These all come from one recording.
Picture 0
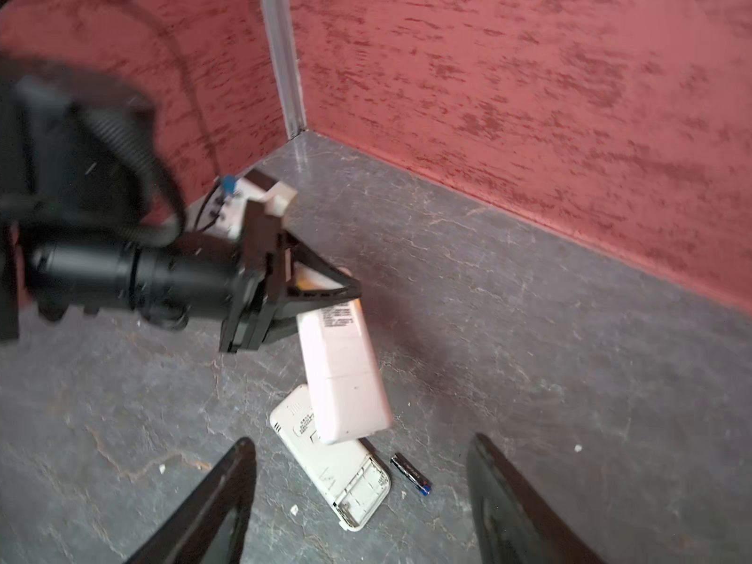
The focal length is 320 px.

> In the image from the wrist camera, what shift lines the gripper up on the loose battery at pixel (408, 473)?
5.2 centimetres to the right, 20.7 centimetres down.
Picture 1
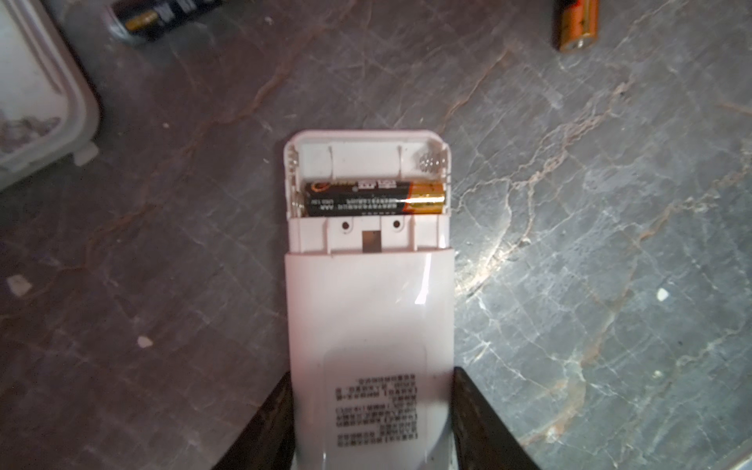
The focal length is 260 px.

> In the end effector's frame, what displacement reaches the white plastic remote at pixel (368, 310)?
0.0 centimetres to the left, 3.3 centimetres up, 0.0 centimetres back.
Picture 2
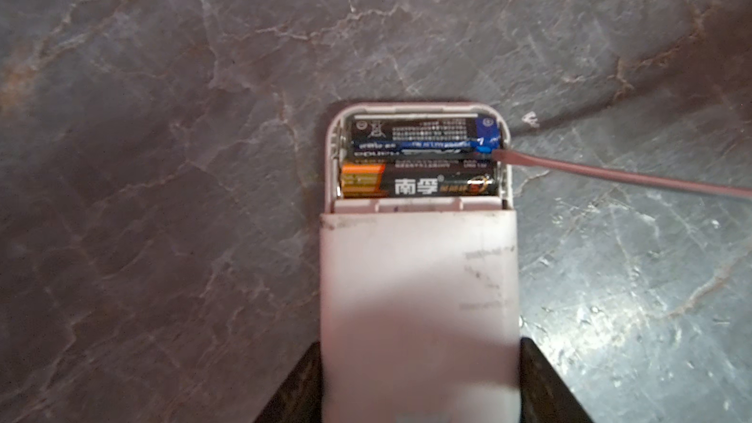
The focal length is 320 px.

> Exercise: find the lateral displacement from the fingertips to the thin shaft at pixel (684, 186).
8.6 centimetres to the right.
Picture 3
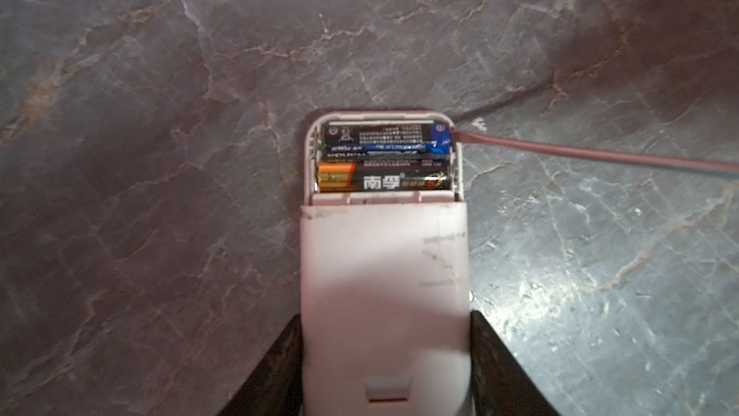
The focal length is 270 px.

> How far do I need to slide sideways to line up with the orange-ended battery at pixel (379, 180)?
0.1 centimetres to the left.
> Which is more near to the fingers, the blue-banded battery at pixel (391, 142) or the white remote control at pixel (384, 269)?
The white remote control.
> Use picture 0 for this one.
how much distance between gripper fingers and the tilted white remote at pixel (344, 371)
12.5 centimetres.
